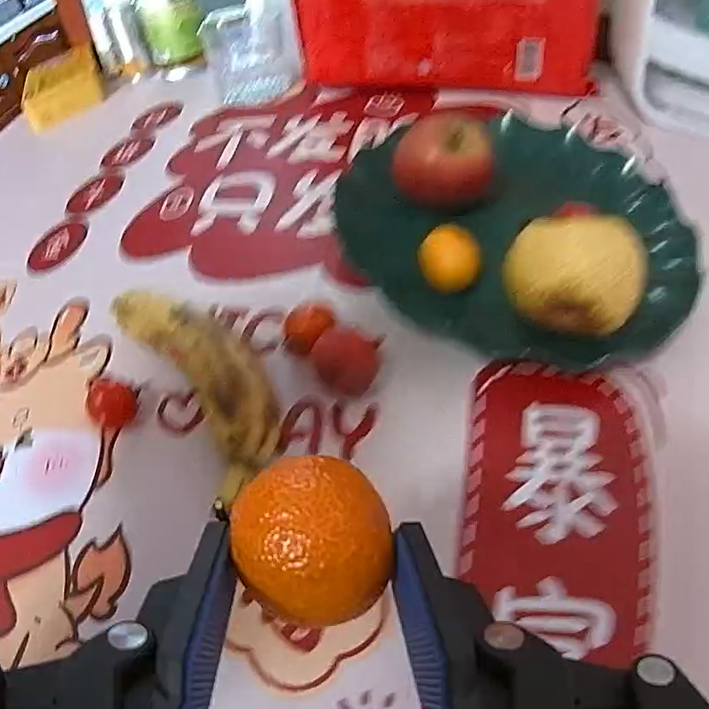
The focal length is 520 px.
The width of the small red fruit seen at 346,361 is 0.033 m.
Of the yellow box and the orange seen at 308,523, the one with the larger depth is the yellow box.
Of the small red fruit seen at 346,361 and the dark green plate, the camera is closer to the small red fruit.
